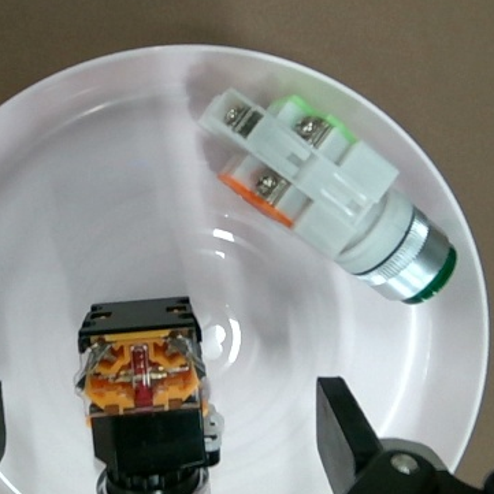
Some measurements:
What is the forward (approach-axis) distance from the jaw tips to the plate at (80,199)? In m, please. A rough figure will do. 0.01m
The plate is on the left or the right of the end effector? left
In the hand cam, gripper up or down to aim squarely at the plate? up
